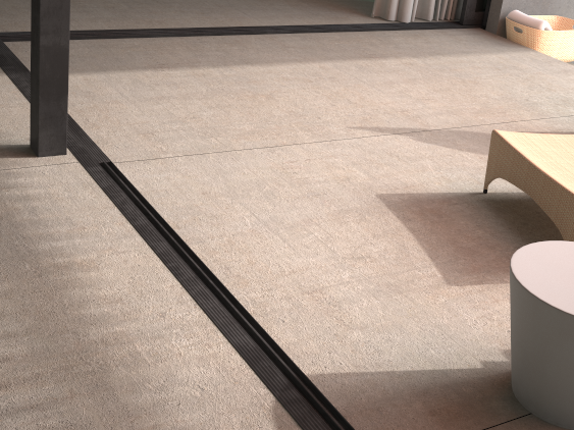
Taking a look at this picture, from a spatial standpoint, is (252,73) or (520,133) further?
(252,73)

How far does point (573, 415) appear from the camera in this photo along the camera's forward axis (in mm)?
2502

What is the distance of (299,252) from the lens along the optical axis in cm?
331

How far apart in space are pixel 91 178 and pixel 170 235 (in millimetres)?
570

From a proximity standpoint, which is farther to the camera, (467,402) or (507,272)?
(507,272)

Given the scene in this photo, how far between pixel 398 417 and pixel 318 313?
0.54m

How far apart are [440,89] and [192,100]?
5.27 ft

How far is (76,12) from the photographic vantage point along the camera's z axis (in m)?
6.00

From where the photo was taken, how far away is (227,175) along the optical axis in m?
3.86

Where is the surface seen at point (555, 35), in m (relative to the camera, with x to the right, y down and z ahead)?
(2.01, -1.35, 6.65)

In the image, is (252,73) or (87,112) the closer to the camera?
(87,112)

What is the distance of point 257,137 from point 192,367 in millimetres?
1934

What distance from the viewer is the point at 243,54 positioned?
561 centimetres

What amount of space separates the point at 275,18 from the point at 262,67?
123 centimetres

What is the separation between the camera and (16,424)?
7.48 feet

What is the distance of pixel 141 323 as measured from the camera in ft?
8.99

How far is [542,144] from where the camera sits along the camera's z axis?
3856 millimetres

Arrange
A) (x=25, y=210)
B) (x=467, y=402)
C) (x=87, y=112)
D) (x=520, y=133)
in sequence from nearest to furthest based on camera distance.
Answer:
1. (x=467, y=402)
2. (x=25, y=210)
3. (x=520, y=133)
4. (x=87, y=112)

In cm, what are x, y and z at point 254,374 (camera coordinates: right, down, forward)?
(-9, 45, 257)

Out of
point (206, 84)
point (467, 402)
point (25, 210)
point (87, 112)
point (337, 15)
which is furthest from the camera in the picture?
point (337, 15)

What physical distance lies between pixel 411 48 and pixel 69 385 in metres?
4.38

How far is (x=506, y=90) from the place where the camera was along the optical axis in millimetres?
5554

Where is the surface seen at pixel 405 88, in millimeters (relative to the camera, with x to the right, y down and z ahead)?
(709, -761, 5345)
